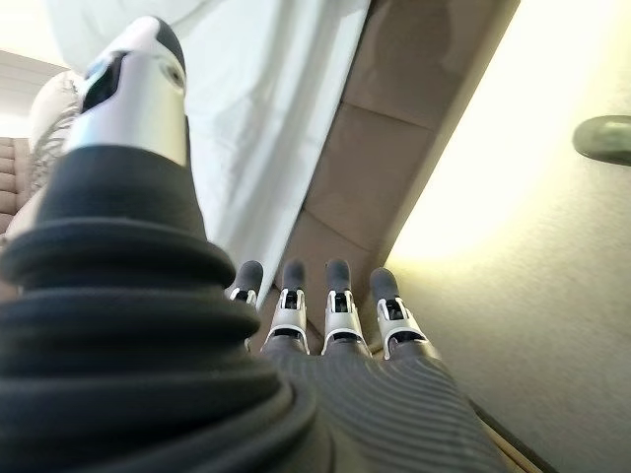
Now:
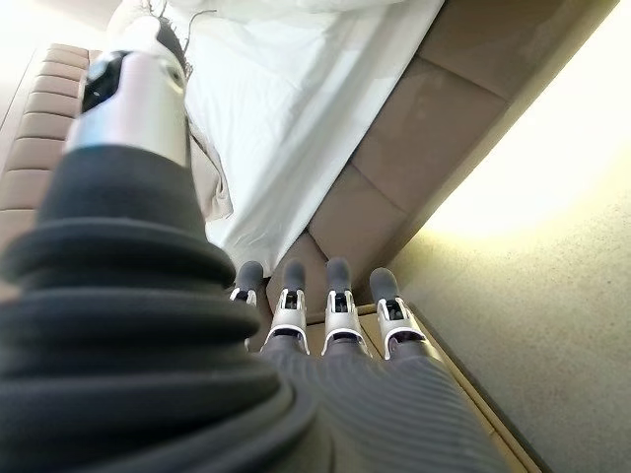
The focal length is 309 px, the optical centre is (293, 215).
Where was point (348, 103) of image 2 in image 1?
[289, 153]
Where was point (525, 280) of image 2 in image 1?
[496, 292]
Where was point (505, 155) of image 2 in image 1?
[444, 176]
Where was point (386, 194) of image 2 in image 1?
[346, 234]
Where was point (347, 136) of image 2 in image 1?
[295, 184]
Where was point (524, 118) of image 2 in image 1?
[452, 142]
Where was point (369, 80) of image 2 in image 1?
[304, 129]
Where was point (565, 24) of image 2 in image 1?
[467, 55]
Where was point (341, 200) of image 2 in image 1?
[303, 247]
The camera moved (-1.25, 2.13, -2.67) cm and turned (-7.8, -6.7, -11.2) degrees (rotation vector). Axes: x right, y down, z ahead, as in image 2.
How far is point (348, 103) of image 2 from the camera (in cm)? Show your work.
In image 1: (289, 153)
Lens distortion: small
Corrected for the turn = (289, 153) rotated by (7.8, 6.7, 11.2) degrees = (343, 111)
Disparity in y = 111 - 103 = 8 px, too small to triangulate
Depth by eye ≈ 56.8 cm
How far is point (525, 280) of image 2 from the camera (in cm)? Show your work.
In image 1: (496, 292)
Lens distortion: too large to triangulate
Depth by eye ≈ 56.8 cm
